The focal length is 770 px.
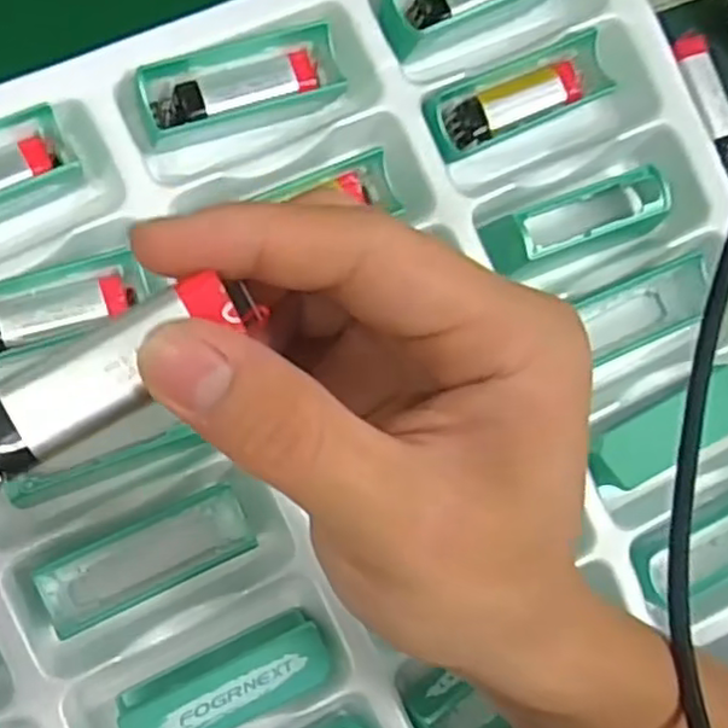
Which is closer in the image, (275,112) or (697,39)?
(275,112)

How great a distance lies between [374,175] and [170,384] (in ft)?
0.690

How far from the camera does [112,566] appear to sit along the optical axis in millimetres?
282

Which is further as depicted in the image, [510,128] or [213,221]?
[510,128]

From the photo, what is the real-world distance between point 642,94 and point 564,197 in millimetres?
51

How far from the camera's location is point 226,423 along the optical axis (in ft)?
0.446

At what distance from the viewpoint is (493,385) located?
0.153 metres

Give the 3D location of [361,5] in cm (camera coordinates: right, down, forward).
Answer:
(-0.5, -14.0, 33.1)

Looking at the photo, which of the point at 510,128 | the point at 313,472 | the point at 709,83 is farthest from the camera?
the point at 709,83

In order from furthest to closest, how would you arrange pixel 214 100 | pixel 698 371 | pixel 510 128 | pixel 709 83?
pixel 709 83
pixel 510 128
pixel 214 100
pixel 698 371

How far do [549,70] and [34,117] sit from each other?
0.692 ft

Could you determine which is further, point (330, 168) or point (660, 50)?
point (660, 50)

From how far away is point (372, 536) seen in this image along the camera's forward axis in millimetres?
143

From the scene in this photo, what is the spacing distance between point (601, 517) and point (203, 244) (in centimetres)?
23.3

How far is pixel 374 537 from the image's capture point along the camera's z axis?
0.143 m

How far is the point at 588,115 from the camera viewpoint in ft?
1.231

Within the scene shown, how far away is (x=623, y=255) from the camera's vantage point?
36.3 cm

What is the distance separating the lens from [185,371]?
13.4 cm

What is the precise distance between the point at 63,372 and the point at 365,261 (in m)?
0.060

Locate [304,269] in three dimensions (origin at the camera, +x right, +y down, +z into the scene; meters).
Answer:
(-0.013, -0.017, 0.149)

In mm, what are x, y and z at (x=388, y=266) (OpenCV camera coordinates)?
(3, -17, 149)

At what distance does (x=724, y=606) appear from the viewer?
32.9 cm

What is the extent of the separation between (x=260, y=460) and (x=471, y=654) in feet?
0.234
